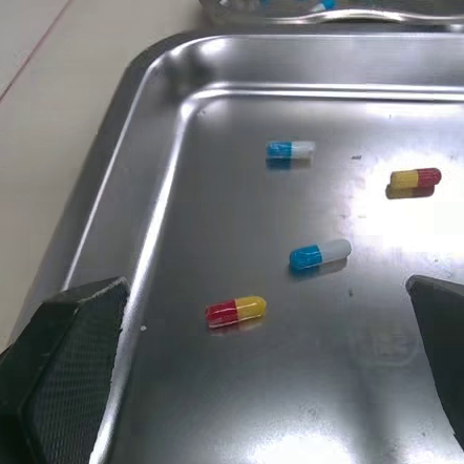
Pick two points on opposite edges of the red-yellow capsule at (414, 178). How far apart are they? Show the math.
Actual size: about 2.0 cm
Edge pixels: (390, 180), (440, 176)
Apparent size = sqrt((440 - 390)^2 + (180 - 176)^2) = 50 px
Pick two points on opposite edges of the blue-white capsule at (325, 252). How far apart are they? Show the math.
Actual size: about 2.4 cm
Edge pixels: (290, 261), (351, 246)
Apparent size = sqrt((351 - 290)^2 + (261 - 246)^2) = 63 px
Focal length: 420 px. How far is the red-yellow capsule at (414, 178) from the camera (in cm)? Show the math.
Depth = focal length * actual size / apparent size = 420 * 2.0 / 50 = 16.8 cm
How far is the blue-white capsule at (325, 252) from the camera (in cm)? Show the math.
Depth = focal length * actual size / apparent size = 420 * 2.4 / 63 = 16.0 cm
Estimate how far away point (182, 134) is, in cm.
19.7
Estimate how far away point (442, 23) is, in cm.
20.1
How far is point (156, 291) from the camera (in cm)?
14.8
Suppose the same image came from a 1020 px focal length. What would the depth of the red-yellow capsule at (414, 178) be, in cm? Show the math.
Depth = focal length * actual size / apparent size = 1020 * 2.0 / 50 = 40.8 cm
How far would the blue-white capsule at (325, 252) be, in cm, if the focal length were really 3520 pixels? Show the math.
Depth = focal length * actual size / apparent size = 3520 * 2.4 / 63 = 134.1 cm
